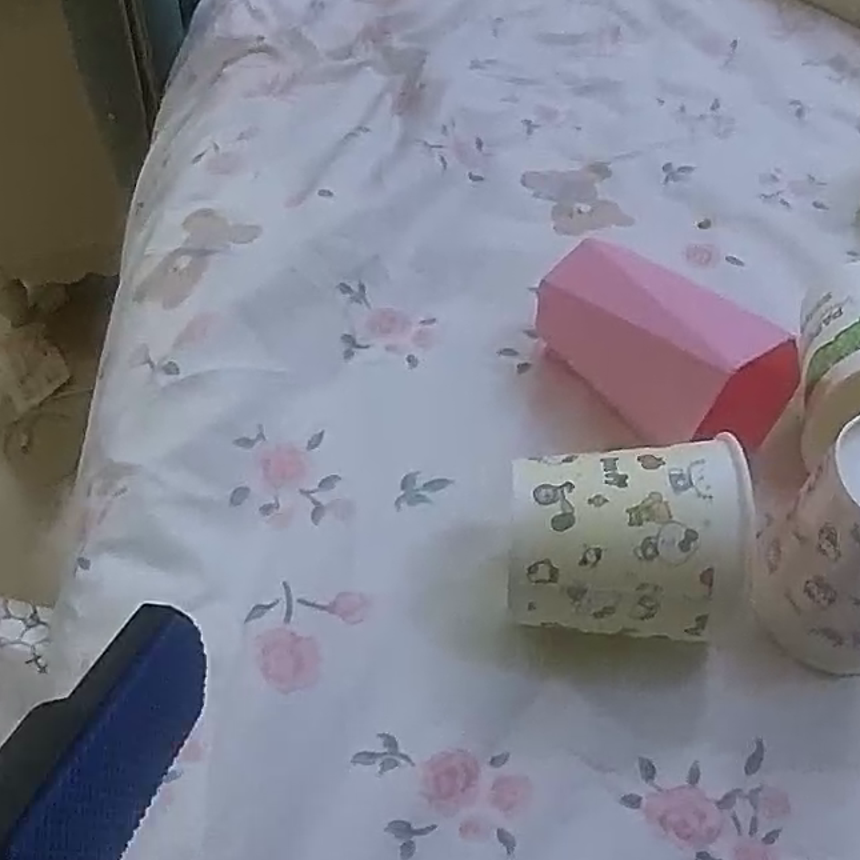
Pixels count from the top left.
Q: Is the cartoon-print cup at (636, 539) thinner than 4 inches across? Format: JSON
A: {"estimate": true}
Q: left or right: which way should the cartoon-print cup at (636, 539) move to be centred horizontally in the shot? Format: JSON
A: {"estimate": "left"}
